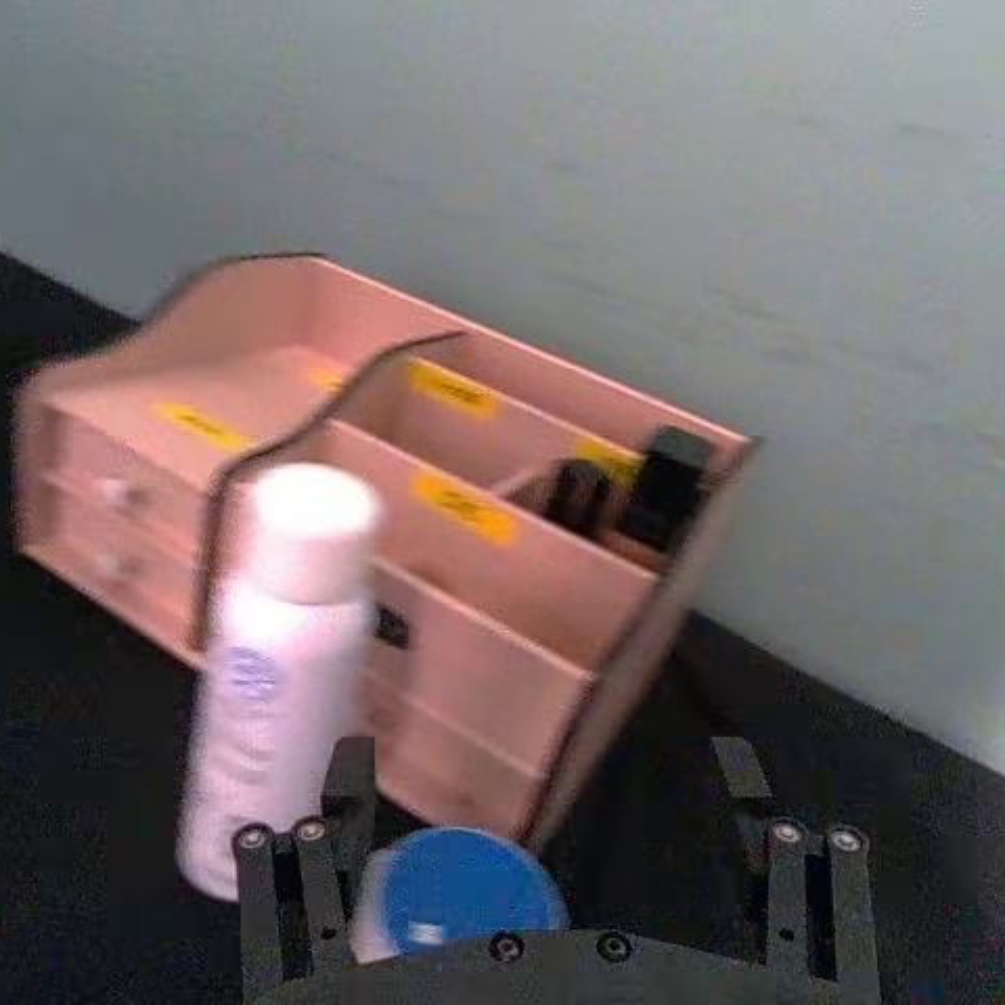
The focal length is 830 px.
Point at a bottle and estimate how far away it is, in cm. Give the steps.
Position in the image: (292, 627)
Edges: (208, 670), (352, 697)
Size in pixels = √((352 - 208)² + (697 - 670)²) = 147 px
True size ≈ 4.1 cm
Depth = focal length · true size / size in pixels = 830 · 4.1 / 147 = 23.1 cm
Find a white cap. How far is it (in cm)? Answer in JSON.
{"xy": [315, 514], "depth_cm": 21.5}
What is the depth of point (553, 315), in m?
0.514
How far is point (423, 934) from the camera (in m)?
0.218
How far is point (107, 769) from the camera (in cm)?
30.1
